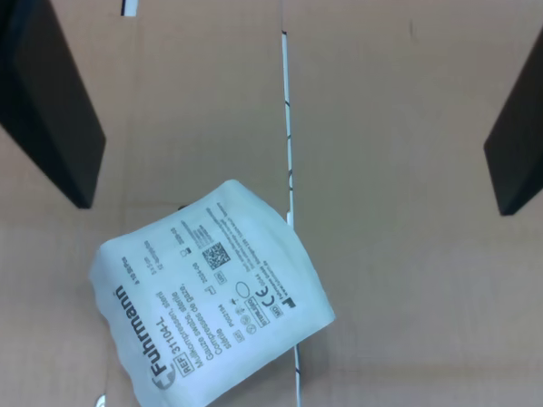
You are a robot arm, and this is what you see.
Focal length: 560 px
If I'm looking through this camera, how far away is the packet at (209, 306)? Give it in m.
0.209 m.
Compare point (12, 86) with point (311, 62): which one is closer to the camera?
Point (12, 86).
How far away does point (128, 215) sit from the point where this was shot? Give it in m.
0.249 m.
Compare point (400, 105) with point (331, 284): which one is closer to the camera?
Point (331, 284).
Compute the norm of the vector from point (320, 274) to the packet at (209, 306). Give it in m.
0.060 m.
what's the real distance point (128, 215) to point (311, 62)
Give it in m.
0.127 m.
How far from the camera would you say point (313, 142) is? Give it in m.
0.278 m.
